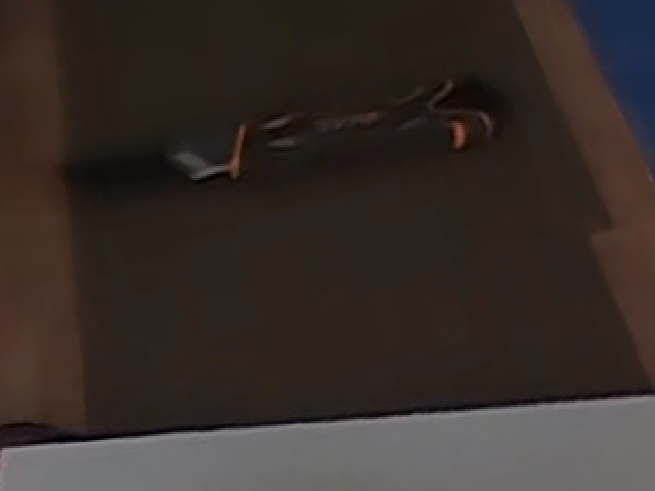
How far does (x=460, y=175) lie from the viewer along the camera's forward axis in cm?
70.4

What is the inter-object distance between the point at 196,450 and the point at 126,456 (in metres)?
0.031

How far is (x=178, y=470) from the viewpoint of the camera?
567mm

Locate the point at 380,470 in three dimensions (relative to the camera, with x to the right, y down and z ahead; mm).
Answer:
(24, 102, 570)

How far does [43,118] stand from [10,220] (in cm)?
18.4

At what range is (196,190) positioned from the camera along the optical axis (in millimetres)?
674

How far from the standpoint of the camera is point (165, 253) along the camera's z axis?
2.156ft

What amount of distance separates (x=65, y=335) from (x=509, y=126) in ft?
0.881

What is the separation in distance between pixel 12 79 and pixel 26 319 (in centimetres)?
23.2

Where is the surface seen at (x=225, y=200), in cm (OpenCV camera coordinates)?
(-5.3, -2.3, 67.1)

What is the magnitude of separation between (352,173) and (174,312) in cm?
12.1

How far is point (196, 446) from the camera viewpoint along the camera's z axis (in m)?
0.563

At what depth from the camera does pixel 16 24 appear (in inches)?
31.34

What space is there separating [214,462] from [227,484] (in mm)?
14

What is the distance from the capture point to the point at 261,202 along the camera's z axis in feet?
2.210

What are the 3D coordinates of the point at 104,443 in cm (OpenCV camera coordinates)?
(-9.7, 8.7, 55.9)

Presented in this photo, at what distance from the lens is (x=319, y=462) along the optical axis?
22.34 inches

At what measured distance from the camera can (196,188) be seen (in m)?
0.674
